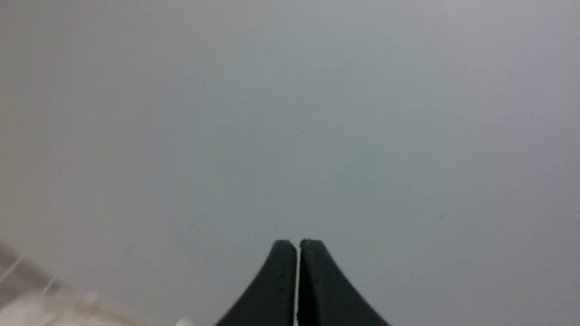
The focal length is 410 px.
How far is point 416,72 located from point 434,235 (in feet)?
0.610

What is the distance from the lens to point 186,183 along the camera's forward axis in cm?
47.2

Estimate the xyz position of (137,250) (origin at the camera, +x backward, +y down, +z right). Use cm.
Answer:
(-49.0, 9.9, -18.4)

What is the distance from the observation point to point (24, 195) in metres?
0.484

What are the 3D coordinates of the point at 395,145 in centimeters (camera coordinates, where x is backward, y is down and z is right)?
(-45.3, -2.5, 11.4)

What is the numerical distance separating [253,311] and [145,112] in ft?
1.381

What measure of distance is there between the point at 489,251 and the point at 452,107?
0.174 m

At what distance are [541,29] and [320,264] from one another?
1.448 feet

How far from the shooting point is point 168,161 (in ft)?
1.536

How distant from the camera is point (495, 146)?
17.67 inches

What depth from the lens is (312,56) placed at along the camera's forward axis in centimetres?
43.8

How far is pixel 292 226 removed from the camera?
47.7cm

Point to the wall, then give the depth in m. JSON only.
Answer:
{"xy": [290, 113], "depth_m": 0.451}

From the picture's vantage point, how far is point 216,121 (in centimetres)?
45.6

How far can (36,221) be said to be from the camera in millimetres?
488
